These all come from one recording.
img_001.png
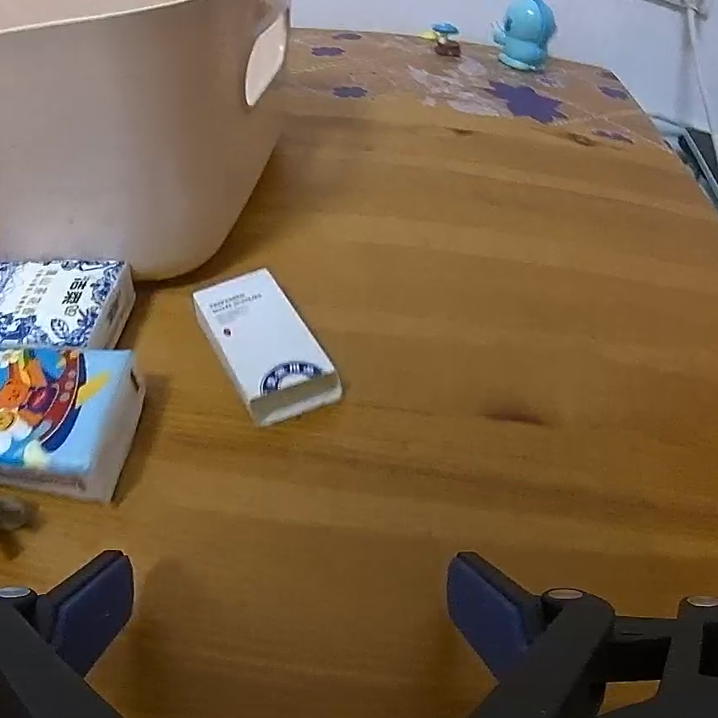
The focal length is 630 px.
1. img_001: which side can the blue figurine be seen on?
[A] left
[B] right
B
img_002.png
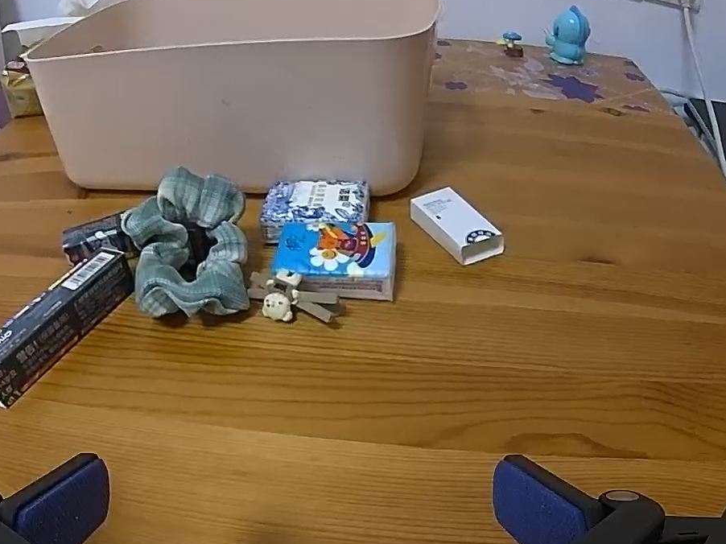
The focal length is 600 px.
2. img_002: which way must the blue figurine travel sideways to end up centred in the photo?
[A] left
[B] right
A
